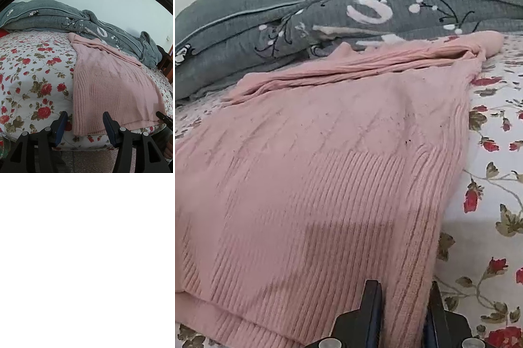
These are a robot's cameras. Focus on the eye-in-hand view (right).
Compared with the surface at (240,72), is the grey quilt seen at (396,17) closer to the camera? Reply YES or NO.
YES
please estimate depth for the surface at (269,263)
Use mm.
141 millimeters
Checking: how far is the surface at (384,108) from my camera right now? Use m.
0.198 meters
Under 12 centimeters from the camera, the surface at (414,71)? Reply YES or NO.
NO
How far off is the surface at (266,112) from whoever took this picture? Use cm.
27.4 centimeters
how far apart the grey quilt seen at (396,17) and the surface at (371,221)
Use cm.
53.4 centimeters
